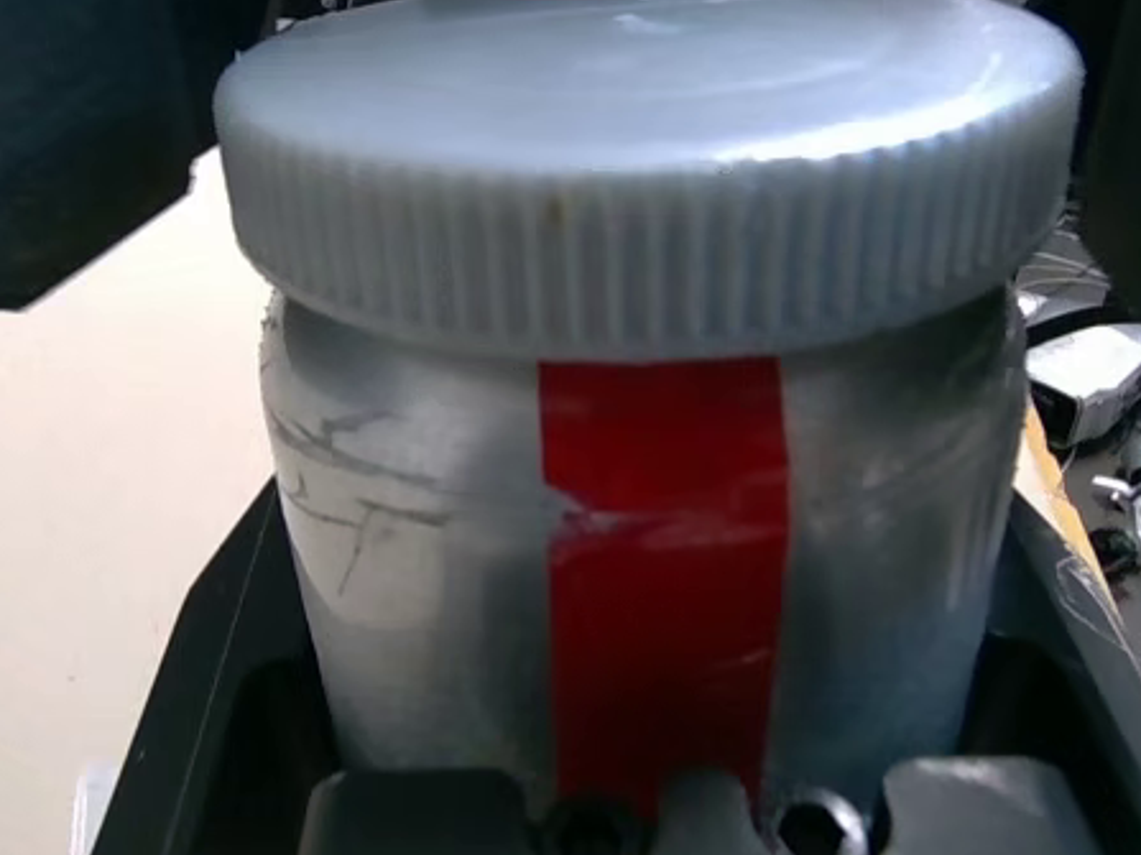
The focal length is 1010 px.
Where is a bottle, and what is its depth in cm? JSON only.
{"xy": [649, 524], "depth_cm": 6.3}
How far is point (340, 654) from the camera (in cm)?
7.8
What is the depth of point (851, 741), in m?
0.07
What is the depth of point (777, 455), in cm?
6.2
